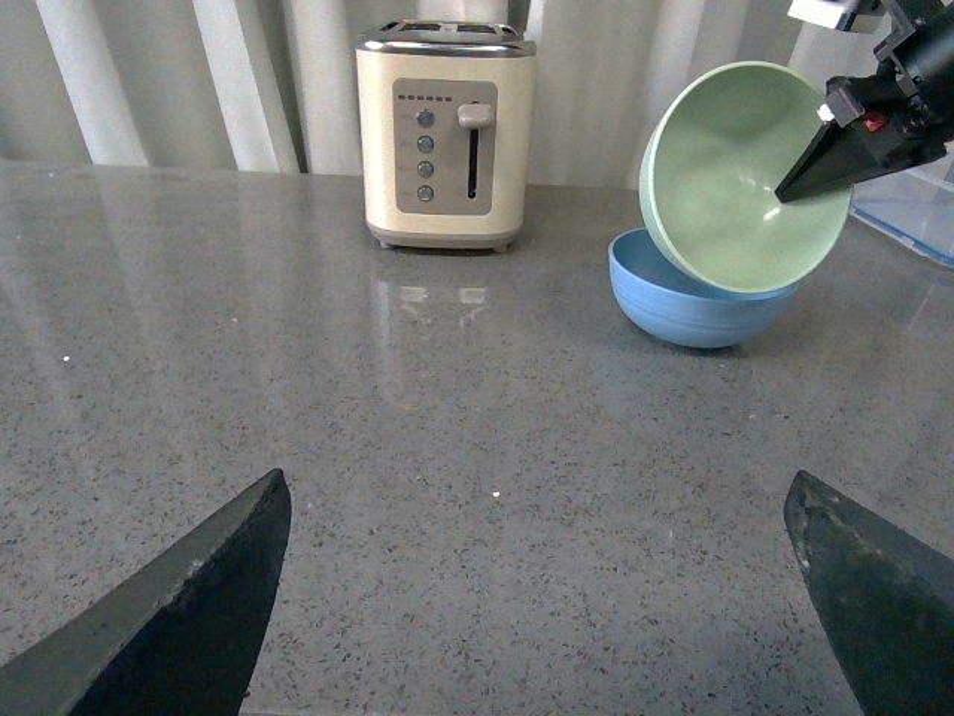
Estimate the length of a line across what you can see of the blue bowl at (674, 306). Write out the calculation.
Physical size ≈ 11.5 cm
Opposite edges: (609, 268), (769, 326)
Size in pixels = √((769 - 609)² + (326 - 268)²) = 170 px
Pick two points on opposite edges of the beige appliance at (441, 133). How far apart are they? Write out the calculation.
Physical size ≈ 14.3 cm
Opposite edges: (361, 131), (527, 137)
Size in pixels = √((527 - 361)² + (137 - 131)²) = 166 px
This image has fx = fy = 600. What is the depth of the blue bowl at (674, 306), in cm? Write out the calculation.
Depth = focal length · physical size / size in pixels = 600 · 11.5 / 170 = 40.6 cm
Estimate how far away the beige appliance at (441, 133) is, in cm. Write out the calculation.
Depth = focal length · physical size / size in pixels = 600 · 14.3 / 166 = 51.7 cm
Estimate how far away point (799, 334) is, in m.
0.467
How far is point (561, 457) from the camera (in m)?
0.333
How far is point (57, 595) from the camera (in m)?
0.247
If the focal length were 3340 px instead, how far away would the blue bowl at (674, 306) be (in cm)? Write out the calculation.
Depth = focal length · physical size / size in pixels = 3340 · 11.5 / 170 = 225.9 cm
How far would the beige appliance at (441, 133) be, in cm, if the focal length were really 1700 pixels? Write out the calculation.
Depth = focal length · physical size / size in pixels = 1700 · 14.3 / 166 = 146.4 cm
